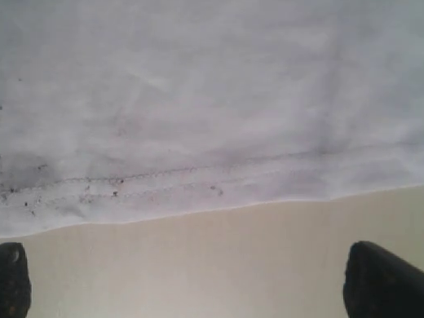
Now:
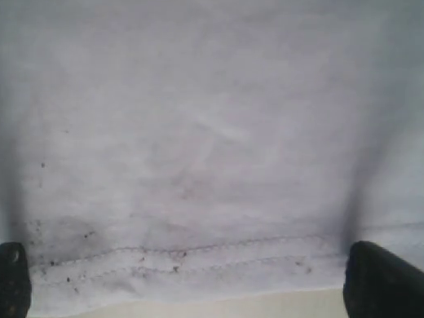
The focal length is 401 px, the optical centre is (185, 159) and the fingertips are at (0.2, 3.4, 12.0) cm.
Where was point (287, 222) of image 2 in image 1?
[202, 154]
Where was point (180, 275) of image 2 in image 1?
[119, 198]
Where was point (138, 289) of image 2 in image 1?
[85, 213]
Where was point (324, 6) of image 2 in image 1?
out of view
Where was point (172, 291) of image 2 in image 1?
[113, 212]
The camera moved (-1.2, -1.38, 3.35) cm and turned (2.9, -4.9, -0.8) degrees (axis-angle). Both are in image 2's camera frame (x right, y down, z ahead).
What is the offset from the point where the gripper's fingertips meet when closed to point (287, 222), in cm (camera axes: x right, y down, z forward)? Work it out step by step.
Match in image 1: (202, 154)
Lens distortion: small
Corrected for the turn = (202, 154) rotated by (-2.9, 4.9, 0.8) degrees = (237, 175)
Parallax in x = 237 - 287 = -50 px
Pixels from centre = 237 - 185 = 52 px
Depth = (focal length * move right - pixels from centre * move ahead) / parallax = (401 * (-1.2) - 52 * 3.35) / (-50) = (-481.2 - 174.2) / (-50) = -655.4 / (-50) = 13.1 cm
Right of the camera = (x - centre x) * depth / focal length = (287 - 185) * 13.1 / 401 = 3.3 cm
Down from the camera = (y - centre y) * depth / focal length = (222 - 159) * 13.1 / 401 = 2.1 cm
Offset = (right, down, depth) - fingertips = (3.3, 2.1, 13.1) - (0.2, 3.4, 12.0) = (3.1, -1.3, 1.1) cm
Between the fingers? maybe
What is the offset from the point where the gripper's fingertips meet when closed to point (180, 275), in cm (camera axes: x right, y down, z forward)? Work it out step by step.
Match in image 1: (119, 198)
Lens distortion: small
Corrected for the turn = (119, 198) rotated by (-2.9, 4.9, 0.8) degrees = (153, 217)
Parallax in y = 217 - 275 = -58 px
Pixels from centre = 217 - 159 = 58 px
Depth = (focal length * move down - pixels from centre * move ahead) / parallax = (401 * (-1.38) - 58 * 3.35) / (-58) = (-553.38 - 194.3) / (-58) = -747.68 / (-58) = 12.9 cm
Right of the camera = (x - centre x) * depth / focal length = (180 - 185) * 12.9 / 401 = -0.2 cm
Down from the camera = (y - centre y) * depth / focal length = (275 - 159) * 12.9 / 401 = 3.7 cm
Offset = (right, down, depth) - fingertips = (-0.2, 3.7, 12.9) - (0.2, 3.4, 12.0) = (-0.4, 0.3, 0.9) cm
Between the fingers? maybe
